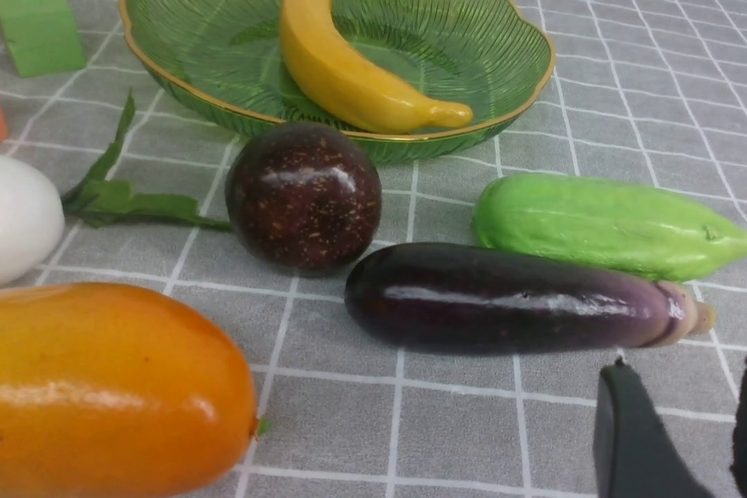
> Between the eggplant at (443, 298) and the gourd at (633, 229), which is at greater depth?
the gourd
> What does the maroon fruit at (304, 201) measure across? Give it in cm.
6.1 cm
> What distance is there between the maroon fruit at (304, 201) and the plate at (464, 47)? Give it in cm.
24.7 cm
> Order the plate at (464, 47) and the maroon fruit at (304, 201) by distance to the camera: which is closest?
the maroon fruit
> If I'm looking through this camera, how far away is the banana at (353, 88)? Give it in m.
0.340 m
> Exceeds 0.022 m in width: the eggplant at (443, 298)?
yes
